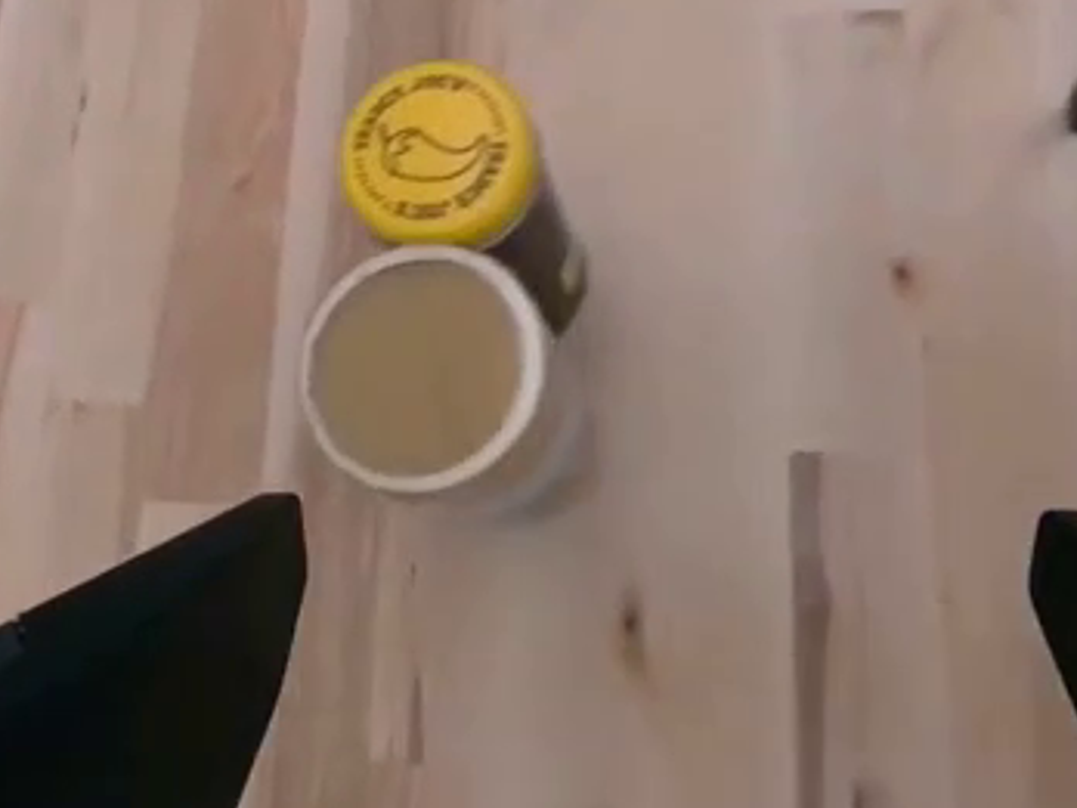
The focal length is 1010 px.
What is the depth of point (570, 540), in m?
0.33
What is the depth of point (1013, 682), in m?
0.30
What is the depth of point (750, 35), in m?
0.36
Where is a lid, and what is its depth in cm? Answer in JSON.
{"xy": [441, 171], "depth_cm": 24.0}
